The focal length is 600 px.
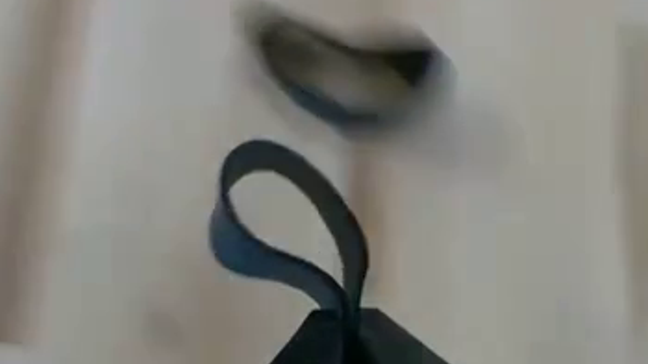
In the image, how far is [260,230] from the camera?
0.599 feet

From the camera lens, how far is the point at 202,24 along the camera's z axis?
0.628 ft

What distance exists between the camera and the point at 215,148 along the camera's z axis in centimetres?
18.5

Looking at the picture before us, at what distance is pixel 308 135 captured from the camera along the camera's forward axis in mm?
191

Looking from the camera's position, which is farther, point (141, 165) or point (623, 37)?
point (623, 37)

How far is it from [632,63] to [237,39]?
0.449 ft

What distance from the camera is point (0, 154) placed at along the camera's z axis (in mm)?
172

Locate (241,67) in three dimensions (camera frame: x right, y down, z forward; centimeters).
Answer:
(-2.6, -3.6, 19.1)

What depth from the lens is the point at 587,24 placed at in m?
0.22

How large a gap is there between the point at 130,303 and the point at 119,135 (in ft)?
0.17

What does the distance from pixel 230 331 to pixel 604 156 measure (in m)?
0.14

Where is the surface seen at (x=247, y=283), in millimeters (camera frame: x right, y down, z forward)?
(-23, 31, 179)

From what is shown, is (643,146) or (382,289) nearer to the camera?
(382,289)

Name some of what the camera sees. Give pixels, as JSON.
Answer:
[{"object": "small black rubber band", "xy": [287, 230]}]

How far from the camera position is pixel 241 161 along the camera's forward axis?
0.19 m

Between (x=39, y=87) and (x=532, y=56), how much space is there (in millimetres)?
160

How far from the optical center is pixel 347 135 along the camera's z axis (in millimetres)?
194

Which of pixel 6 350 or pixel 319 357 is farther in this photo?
pixel 6 350
